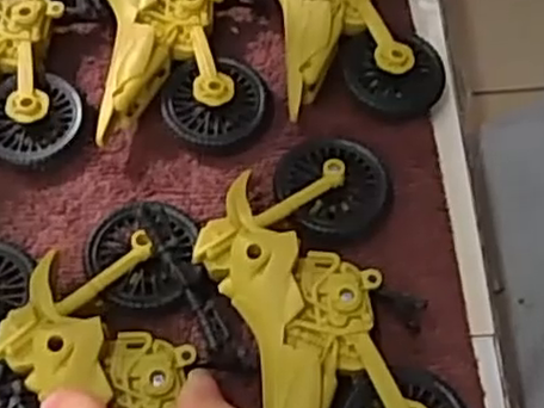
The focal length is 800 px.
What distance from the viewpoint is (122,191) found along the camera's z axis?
0.923ft

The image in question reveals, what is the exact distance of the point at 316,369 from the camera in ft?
0.732

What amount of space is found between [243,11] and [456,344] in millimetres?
156

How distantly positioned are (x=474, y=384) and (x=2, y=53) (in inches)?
7.96

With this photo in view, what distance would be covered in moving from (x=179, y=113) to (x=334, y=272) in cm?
8.6

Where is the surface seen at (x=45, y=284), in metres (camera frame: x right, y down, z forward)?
(-0.068, 0.024, 0.248)

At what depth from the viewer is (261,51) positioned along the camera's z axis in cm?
30.7

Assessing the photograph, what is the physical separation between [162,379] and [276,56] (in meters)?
0.135

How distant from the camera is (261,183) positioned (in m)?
0.279

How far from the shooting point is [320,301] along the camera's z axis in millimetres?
238

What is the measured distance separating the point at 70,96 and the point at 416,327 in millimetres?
147

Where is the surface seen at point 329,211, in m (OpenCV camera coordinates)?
(0.020, 0.003, 0.267)

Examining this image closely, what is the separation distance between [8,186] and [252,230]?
0.317ft

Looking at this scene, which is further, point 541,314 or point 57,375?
point 541,314

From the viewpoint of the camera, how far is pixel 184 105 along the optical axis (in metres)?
0.287

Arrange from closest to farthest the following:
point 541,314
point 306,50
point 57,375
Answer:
point 57,375 < point 306,50 < point 541,314

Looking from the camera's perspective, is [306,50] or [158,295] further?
[306,50]

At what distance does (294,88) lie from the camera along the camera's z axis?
28.0cm

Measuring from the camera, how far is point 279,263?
0.782ft

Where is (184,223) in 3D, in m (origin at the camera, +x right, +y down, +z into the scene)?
(-0.029, 0.006, 0.265)

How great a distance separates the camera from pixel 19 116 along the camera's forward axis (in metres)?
0.282

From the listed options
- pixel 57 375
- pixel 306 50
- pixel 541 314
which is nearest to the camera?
pixel 57 375
